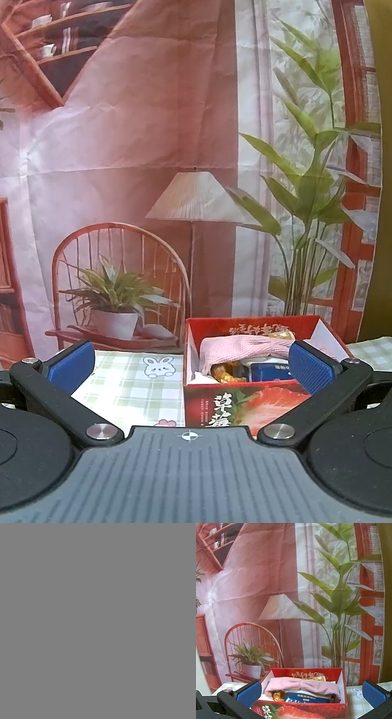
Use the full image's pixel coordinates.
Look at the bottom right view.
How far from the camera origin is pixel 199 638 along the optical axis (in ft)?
3.392

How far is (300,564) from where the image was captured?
2.363 ft

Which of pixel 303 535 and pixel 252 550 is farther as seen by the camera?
pixel 252 550

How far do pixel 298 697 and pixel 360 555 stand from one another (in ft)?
2.119

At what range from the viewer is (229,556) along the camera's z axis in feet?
2.772

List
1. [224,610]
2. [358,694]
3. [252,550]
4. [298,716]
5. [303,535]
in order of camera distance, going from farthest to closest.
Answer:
[224,610], [252,550], [303,535], [358,694], [298,716]

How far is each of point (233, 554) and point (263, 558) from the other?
22.8 centimetres

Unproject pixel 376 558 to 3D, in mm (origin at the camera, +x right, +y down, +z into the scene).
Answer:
(366, -302, 601)

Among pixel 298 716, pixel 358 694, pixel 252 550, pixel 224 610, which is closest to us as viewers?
pixel 298 716

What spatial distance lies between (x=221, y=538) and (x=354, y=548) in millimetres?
812

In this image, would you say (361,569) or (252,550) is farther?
(252,550)

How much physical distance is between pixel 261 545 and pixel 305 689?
73.9cm

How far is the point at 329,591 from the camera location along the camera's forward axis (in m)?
0.697

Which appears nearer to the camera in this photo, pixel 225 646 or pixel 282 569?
pixel 282 569

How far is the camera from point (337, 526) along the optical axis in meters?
0.634

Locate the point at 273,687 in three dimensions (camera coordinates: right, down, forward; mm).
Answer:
(-75, 231, 510)

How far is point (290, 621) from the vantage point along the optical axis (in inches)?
30.76

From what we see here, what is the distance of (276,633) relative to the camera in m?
0.816

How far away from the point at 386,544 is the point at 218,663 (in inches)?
49.90

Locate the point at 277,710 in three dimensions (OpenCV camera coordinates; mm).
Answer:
(-58, 274, 424)

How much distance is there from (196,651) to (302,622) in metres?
0.983

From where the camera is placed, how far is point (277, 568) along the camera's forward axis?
76.0 centimetres

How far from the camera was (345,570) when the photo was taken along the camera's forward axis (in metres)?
0.657
